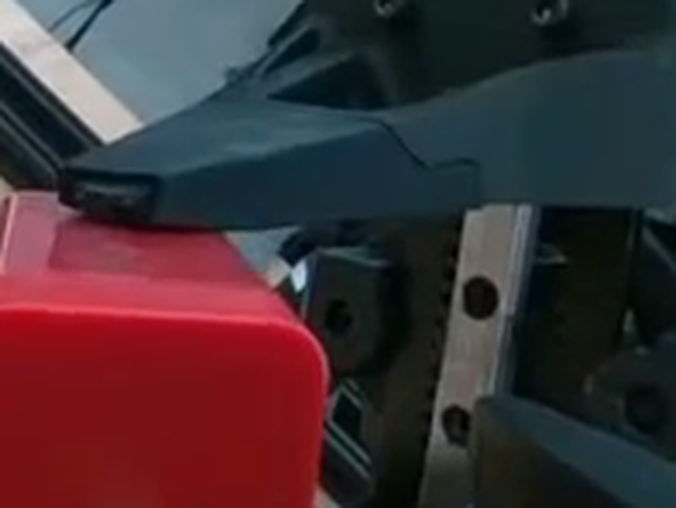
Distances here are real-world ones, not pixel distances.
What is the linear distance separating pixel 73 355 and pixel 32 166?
0.45 metres

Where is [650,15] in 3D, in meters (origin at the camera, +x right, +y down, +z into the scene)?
(0.035, -0.028, 0.139)

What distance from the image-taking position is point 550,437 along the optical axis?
9.9cm

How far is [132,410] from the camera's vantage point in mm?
80

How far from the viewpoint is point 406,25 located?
0.512ft

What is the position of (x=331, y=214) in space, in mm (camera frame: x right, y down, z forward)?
(-1, -4, 124)

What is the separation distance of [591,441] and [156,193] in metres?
0.04

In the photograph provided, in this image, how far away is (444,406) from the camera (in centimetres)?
16.5

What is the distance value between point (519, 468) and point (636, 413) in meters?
0.07

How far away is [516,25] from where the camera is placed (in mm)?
146

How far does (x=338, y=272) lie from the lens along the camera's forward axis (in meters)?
0.18

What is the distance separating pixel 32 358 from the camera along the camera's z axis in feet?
0.25

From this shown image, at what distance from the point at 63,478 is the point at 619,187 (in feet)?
0.28

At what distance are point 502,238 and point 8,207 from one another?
0.235 feet

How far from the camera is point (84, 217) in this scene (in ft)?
0.37

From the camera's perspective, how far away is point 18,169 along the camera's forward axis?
0.51 metres

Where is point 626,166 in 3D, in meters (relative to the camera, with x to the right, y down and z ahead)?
(0.033, -0.010, 0.140)
